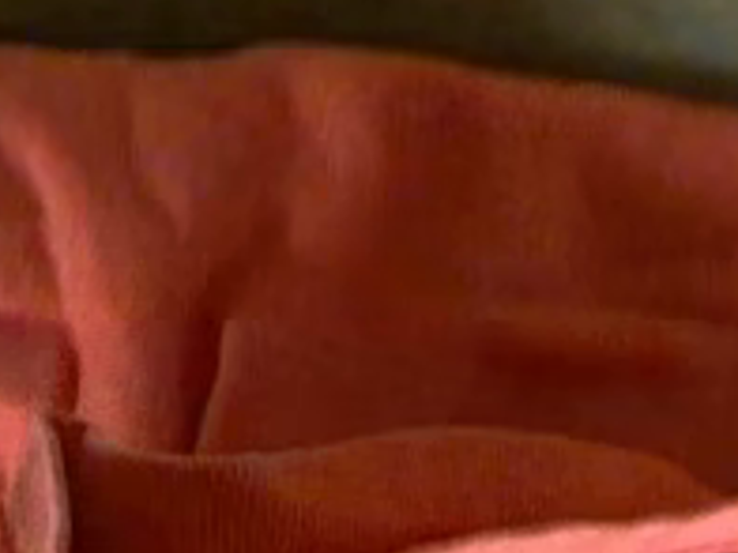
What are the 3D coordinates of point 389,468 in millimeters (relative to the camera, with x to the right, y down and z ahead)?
(2, 20, 131)

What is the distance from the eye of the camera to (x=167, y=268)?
0.456 feet

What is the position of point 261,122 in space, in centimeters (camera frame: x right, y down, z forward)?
(-1.3, -1.8, 14.3)

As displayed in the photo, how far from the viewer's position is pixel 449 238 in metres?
0.152

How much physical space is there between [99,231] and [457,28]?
5.1 cm

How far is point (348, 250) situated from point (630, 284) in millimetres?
36

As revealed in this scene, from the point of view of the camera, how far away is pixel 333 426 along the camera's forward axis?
0.146m

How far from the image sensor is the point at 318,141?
145mm

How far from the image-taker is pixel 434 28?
0.507 feet

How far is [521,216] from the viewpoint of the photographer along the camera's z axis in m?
0.154

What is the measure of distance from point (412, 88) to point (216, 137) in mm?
24

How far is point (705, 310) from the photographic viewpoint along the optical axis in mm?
162

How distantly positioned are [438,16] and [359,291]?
3.5 centimetres

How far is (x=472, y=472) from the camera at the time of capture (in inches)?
5.31

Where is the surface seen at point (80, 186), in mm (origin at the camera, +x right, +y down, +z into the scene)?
(-32, -10, 135)

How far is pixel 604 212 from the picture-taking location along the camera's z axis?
0.156m

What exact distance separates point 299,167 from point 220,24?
22 mm
